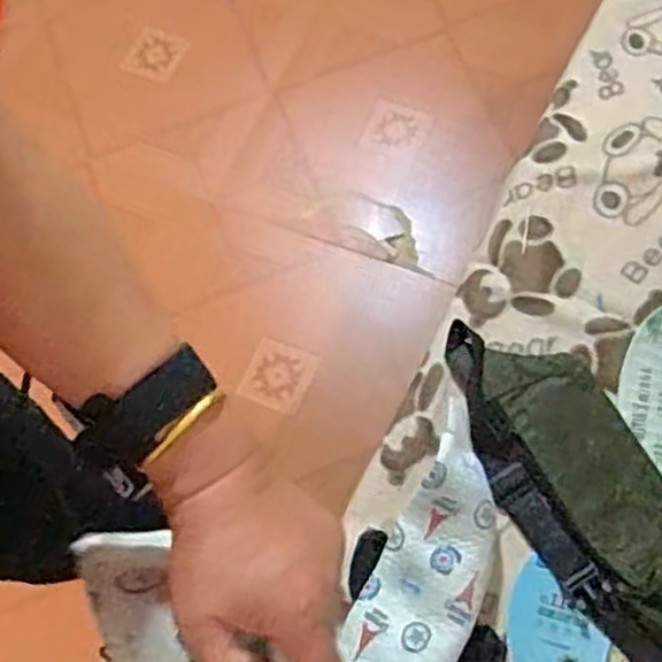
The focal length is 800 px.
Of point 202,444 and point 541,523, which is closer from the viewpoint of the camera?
point 202,444

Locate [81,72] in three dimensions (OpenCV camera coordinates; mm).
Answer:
(-453, -474, 1560)

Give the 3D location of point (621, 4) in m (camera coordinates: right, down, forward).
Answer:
(0.336, -0.378, 0.902)

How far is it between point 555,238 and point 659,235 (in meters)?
0.108

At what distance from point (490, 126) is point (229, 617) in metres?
1.229

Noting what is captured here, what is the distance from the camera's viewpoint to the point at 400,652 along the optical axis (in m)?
0.643

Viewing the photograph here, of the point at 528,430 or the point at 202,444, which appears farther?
the point at 528,430

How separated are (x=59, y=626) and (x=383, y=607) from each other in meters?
0.626

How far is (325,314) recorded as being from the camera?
1.340 meters

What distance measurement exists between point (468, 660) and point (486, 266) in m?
0.372

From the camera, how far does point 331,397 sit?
129.3 cm

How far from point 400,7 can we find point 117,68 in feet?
1.857

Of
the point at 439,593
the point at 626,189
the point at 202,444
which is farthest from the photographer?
the point at 626,189

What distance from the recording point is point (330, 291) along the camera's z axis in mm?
1349

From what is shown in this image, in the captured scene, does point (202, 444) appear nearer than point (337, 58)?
Yes

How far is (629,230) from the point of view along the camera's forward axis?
79.7 centimetres

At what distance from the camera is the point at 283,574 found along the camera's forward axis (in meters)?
0.375

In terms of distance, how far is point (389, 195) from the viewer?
1387mm

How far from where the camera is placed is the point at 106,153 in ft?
4.833

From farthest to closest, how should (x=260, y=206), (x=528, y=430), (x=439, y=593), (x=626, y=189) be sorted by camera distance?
(x=260, y=206)
(x=626, y=189)
(x=528, y=430)
(x=439, y=593)

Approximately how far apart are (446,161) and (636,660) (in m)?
0.957

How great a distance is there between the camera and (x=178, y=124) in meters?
1.509

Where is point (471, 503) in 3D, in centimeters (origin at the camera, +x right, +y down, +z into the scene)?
(11.9, 14.6, 65.9)
